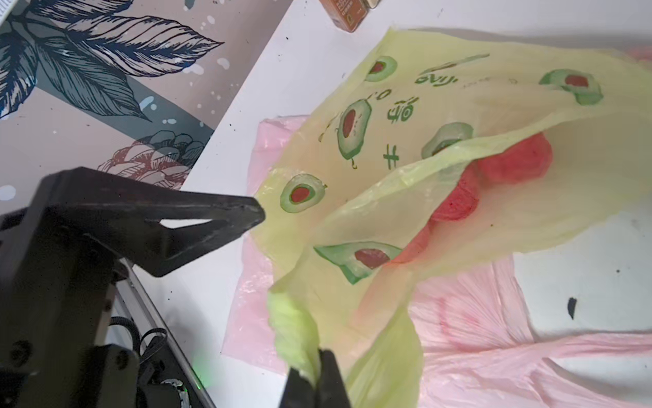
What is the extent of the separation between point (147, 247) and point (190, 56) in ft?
1.732

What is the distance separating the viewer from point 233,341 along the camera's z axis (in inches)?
17.99

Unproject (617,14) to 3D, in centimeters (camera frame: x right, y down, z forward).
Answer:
(29.5, -18.0, 34.9)

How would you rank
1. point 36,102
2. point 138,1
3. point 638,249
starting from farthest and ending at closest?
1. point 138,1
2. point 36,102
3. point 638,249

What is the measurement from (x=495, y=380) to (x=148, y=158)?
0.602 m

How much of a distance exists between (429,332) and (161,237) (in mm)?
273

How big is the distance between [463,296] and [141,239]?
0.292 meters

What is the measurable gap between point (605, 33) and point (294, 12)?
45.4cm

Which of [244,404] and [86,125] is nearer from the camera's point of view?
[244,404]

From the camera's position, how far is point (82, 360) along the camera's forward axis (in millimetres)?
143

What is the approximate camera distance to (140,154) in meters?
0.607

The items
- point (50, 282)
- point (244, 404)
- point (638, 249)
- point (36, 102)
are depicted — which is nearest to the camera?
point (50, 282)

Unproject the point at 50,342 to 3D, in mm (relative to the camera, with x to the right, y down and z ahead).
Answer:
(-102, 47, 128)

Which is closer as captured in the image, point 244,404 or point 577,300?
point 577,300

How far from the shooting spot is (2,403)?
0.118 m

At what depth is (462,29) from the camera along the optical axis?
42.9 centimetres

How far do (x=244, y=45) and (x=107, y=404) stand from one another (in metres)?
0.638

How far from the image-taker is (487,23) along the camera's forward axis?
0.414 m

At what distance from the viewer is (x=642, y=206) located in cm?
30.2

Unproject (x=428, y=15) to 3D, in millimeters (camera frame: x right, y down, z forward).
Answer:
(139, -241, 460)

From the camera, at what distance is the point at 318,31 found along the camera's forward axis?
557mm

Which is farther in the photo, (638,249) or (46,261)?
(638,249)

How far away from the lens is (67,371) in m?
0.136
